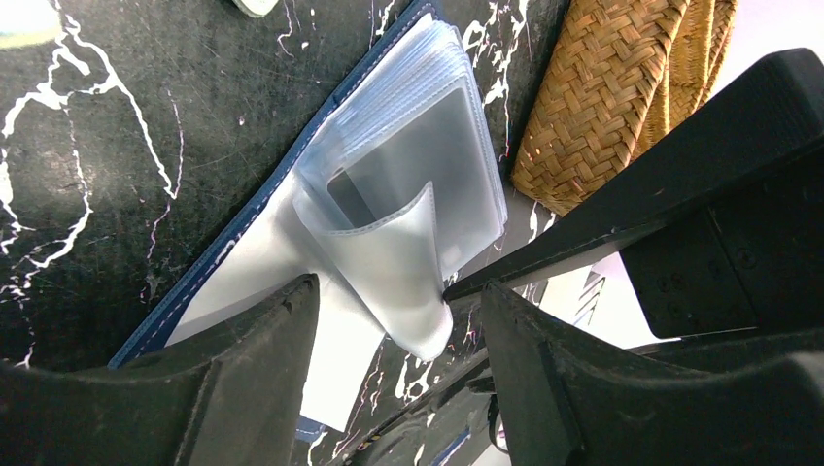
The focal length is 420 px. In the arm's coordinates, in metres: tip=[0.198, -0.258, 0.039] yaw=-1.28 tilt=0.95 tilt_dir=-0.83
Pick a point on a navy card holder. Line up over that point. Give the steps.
Navy card holder: pixel (428, 155)
Spot straight below the gripper: (397, 286)
Error right in the image ≈ 0.020 m
Error up in the image ≈ 0.042 m
Image right, in the arm's axes = (cos(yaw), sin(yaw)) = (cos(-1.28), sin(-1.28)) = (0.287, -0.958)
Image up, in the arm's axes = (-sin(yaw), cos(yaw)) = (0.958, 0.287)
Move = error right × image right + error up × image up = 0.020 × (0.287, -0.958) + 0.042 × (0.958, 0.287) = (0.046, -0.007) m
Goal = tip + move = (0.198, -0.258) + (0.046, -0.007) = (0.244, -0.265) m
Length of the move = √(0.046² + (-0.007)²) = 0.047 m
Lined up before the move (within 0.02 m)? 0.047 ≥ 0.02, so no
